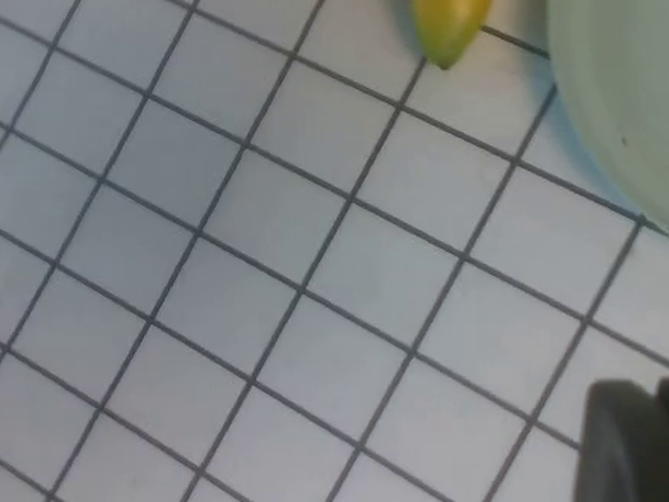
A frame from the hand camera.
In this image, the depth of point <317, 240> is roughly 36 cm.
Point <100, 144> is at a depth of 39 cm.
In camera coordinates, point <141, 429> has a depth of 36 cm.
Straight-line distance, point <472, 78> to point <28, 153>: 19 cm.
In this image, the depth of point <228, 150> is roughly 37 cm.
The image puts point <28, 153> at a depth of 40 cm.
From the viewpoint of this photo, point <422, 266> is 35 cm away.
